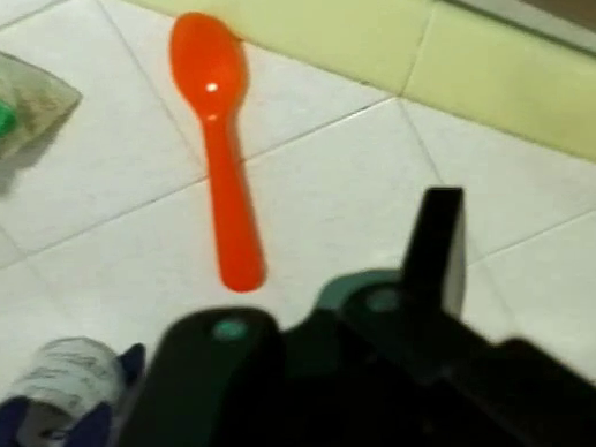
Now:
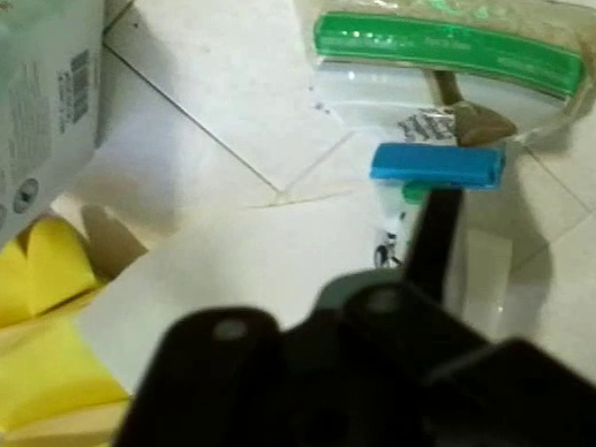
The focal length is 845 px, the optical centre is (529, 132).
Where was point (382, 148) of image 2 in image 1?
out of view
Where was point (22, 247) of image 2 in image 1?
out of view
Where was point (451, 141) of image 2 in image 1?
out of view
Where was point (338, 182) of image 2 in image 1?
out of view
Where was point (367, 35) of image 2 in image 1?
out of view
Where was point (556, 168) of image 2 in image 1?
out of view
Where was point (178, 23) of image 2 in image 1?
out of view
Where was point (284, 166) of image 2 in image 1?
out of view
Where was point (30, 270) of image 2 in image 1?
out of view
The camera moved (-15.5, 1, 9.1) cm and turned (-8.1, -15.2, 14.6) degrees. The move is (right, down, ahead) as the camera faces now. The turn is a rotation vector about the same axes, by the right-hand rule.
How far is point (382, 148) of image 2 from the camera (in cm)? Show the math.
In image 1: out of view, so can't triangulate
Depth by eye ≈ 34.9 cm
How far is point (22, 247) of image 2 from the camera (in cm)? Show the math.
In image 1: out of view, so can't triangulate
Depth by eye ≈ 40.3 cm
